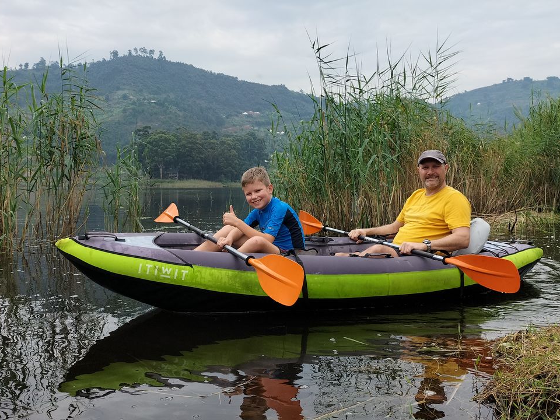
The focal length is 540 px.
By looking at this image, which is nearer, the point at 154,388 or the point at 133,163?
the point at 154,388

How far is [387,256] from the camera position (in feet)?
15.3

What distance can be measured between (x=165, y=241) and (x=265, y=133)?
185ft

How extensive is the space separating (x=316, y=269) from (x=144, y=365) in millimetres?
1561

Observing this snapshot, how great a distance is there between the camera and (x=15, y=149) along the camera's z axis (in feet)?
20.6

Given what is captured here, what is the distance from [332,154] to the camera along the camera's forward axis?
6.62 meters

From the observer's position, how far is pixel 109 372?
2987 millimetres

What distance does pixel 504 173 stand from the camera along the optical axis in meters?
10.1

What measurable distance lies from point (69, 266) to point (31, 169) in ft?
4.26

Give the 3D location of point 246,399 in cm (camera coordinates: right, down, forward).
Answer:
(-16, 92, 264)

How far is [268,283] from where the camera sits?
3.83 m

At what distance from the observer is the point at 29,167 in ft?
20.7

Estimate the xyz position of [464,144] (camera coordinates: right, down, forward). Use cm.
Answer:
(298, -106, 897)

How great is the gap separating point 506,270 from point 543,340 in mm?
1703

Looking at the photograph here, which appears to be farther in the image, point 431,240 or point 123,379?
point 431,240

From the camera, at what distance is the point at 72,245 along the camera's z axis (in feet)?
13.2

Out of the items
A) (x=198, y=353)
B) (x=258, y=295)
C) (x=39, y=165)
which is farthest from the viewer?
(x=39, y=165)

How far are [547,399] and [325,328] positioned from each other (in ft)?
6.09

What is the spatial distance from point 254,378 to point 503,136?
29.9ft

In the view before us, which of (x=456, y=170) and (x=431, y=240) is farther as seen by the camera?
(x=456, y=170)

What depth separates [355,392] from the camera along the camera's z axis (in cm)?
273

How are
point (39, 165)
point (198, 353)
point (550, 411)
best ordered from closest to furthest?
point (550, 411) → point (198, 353) → point (39, 165)

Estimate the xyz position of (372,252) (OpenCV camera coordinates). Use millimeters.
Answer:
(815, 374, 4862)
